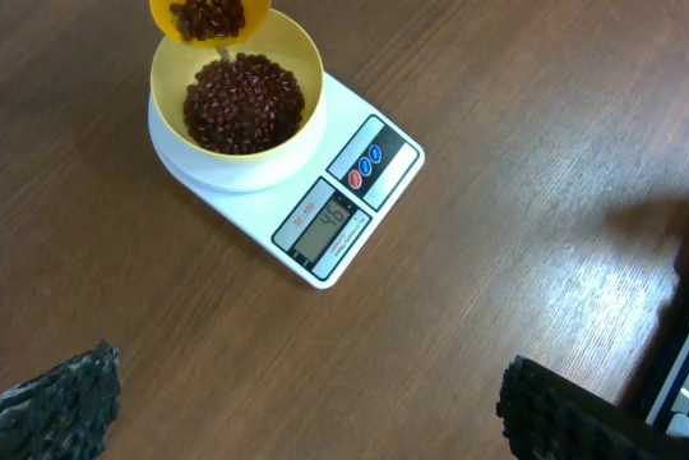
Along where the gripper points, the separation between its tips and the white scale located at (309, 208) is 0.239 meters.
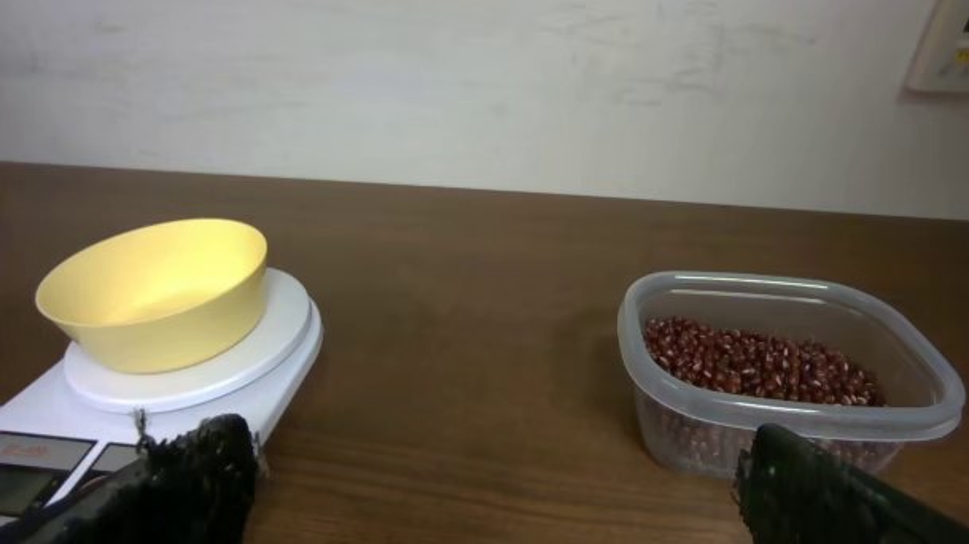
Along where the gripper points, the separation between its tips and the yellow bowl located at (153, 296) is 0.234 meters.
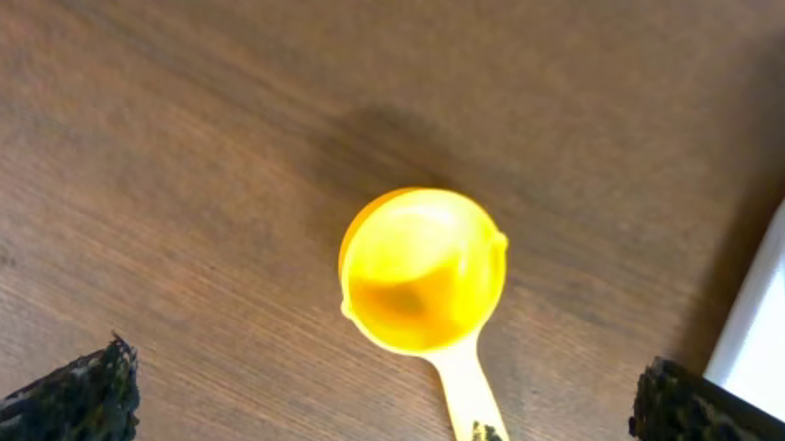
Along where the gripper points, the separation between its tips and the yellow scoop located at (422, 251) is 0.126 meters.
